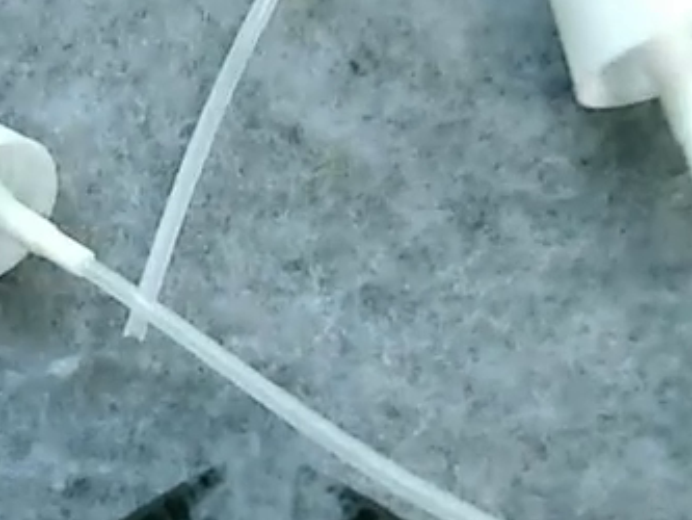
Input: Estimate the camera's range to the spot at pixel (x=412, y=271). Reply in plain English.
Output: In camera coordinates, the spot at pixel (x=412, y=271) has a depth of 13.4 centimeters.
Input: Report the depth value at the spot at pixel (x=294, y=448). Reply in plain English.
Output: The z-distance from the camera to the spot at pixel (x=294, y=448) is 13.4 centimeters.
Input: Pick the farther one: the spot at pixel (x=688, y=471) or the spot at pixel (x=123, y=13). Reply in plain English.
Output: Ranking the spot at pixel (x=688, y=471) and the spot at pixel (x=123, y=13) by depth, the farther comes out as the spot at pixel (x=123, y=13).
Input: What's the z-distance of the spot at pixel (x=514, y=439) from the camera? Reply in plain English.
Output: The spot at pixel (x=514, y=439) appears at a camera distance of 12.8 centimeters.
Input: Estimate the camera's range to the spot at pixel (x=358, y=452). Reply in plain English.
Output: Seen from the camera, the spot at pixel (x=358, y=452) lies at a depth of 13.2 centimeters.
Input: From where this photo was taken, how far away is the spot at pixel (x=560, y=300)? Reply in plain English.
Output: The camera sees the spot at pixel (x=560, y=300) at a depth of 12.9 centimeters.
